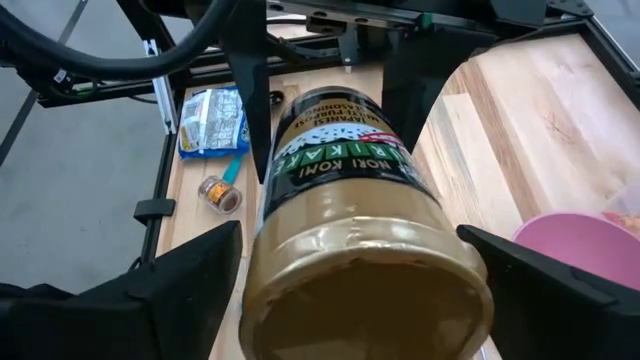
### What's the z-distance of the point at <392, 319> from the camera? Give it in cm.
7.6cm

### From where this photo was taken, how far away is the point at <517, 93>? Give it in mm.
525mm

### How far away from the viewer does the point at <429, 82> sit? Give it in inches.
6.0in

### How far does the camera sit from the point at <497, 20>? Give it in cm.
13.8cm

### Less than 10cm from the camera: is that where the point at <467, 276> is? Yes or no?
yes

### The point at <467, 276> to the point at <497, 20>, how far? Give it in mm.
122mm

